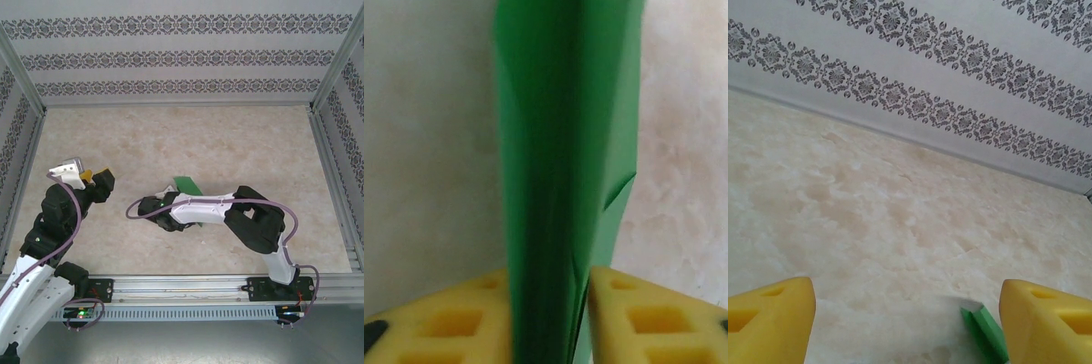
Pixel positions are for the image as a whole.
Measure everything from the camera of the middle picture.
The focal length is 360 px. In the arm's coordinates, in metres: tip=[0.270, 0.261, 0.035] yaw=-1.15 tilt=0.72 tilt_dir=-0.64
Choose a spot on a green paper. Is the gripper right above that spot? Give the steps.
Green paper: at (569, 109)
Where the gripper would land: (500, 249)
Error right in the picture ≈ 0.022 m
Error up in the picture ≈ 0.045 m
Picture right, in the arm's axes = (cos(yaw), sin(yaw)) = (cos(-1.15), sin(-1.15)) = (0.408, -0.913)
Picture up, in the arm's axes = (-sin(yaw), cos(yaw)) = (0.913, 0.408)
Move = error right * picture right + error up * picture up = 0.022 * (0.408, -0.913) + 0.045 * (0.913, 0.408) = (0.050, -0.002) m
Goal = tip + move = (0.270, 0.261) + (0.050, -0.002) = (0.320, 0.259) m
Distance to move = sqrt(0.050^2 + (-0.002)^2) = 0.050 m
Lined up (within 0.02 m)? 0.050 >= 0.02, so no
